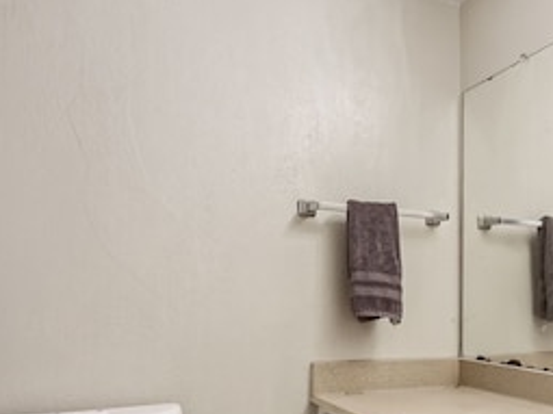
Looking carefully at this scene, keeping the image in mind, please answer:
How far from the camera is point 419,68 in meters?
1.93

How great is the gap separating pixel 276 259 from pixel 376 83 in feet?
2.18

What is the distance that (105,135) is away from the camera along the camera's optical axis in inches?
62.5

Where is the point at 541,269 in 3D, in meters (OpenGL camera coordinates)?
(0.80, -0.19, -1.61)

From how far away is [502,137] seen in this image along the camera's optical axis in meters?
1.78

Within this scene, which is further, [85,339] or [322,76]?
[322,76]

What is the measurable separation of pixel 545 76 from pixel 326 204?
0.75 m

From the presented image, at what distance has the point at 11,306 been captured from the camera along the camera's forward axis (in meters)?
1.46

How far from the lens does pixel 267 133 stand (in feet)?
5.62

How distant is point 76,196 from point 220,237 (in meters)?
0.38

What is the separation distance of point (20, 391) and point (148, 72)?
89cm

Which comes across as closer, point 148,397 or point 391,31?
point 148,397

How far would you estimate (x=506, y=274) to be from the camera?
5.61 ft

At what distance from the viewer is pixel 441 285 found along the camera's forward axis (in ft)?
6.02

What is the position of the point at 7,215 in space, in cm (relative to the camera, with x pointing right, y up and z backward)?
(-65, -4, -149)

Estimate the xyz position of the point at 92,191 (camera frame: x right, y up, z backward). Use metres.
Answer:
(-0.47, 0.02, -1.55)

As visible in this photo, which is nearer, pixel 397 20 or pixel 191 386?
pixel 191 386

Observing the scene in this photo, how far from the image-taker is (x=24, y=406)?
1.42 metres

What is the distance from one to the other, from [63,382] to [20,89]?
0.74 metres

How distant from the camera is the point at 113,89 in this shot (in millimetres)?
1611

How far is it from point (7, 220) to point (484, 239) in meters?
1.39
